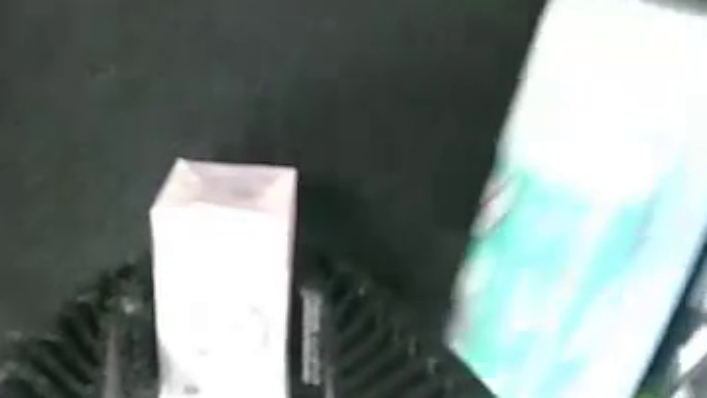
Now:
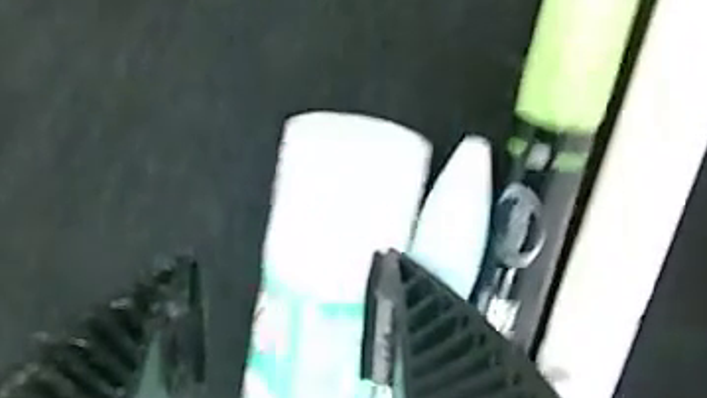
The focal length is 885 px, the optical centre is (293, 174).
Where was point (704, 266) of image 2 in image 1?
out of view
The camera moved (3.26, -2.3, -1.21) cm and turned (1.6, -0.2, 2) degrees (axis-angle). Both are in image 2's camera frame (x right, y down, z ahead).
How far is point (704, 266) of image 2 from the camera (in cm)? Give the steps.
Same point in image 1: out of view, so can't triangulate
Depth: about 13.4 cm
